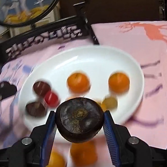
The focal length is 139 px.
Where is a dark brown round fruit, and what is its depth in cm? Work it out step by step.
Location: (79, 119)
Edges: (58, 130), (101, 108)
Span in the image = sqrt((101 - 58)^2 + (130 - 108)^2) = 48 px
Real span ≈ 3.9 cm
Depth = focal length * real span / span in the image = 139 * 3.9 / 48 = 11.3 cm
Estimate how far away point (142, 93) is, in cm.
20.9
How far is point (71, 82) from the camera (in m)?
0.269
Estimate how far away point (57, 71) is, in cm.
35.3
